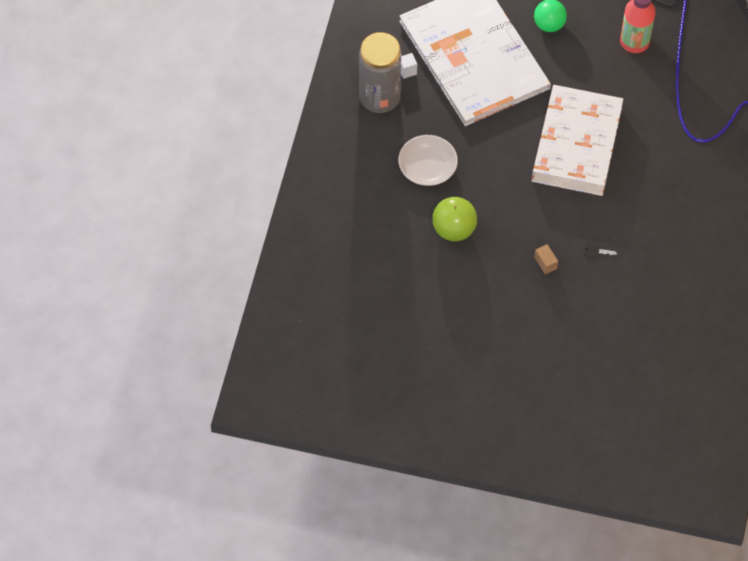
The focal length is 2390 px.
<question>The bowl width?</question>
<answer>0.3 ft</answer>
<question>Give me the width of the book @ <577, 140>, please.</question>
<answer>0.4 ft</answer>
